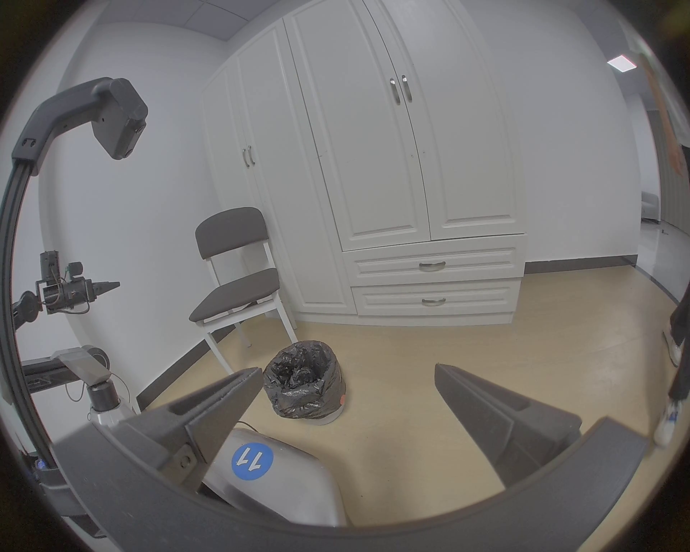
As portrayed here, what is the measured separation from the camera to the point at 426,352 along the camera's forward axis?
745 millimetres

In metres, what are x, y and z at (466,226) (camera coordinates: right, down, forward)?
(0.470, -0.193, 0.627)

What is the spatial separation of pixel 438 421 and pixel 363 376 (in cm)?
34.5

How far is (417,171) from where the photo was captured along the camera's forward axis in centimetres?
61.4

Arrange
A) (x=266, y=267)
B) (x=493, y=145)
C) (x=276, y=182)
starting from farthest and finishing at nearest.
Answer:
(x=266, y=267) → (x=276, y=182) → (x=493, y=145)

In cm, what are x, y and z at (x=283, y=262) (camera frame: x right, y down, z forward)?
(-35.7, -8.5, 105.1)

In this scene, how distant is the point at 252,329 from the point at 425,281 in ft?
3.964

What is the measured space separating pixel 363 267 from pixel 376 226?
0.649 ft

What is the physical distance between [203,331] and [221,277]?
77.2 cm

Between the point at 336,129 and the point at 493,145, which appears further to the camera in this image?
the point at 336,129

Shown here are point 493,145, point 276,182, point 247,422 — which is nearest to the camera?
point 493,145

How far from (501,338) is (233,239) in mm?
1388

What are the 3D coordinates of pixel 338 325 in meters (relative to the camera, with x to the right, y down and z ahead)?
(-0.034, 0.291, 1.108)

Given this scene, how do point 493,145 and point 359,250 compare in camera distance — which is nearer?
point 493,145

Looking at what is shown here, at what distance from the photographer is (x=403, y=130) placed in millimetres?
563

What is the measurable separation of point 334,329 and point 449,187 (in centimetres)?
91.2

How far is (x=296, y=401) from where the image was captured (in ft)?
1.410

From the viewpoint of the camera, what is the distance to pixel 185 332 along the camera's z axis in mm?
966

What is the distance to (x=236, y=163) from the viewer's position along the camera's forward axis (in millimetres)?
876

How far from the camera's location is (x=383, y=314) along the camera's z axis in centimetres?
94.9

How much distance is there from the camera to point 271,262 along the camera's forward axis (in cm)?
99.0

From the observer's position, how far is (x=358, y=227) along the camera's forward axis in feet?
2.616

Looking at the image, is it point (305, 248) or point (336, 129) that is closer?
point (336, 129)
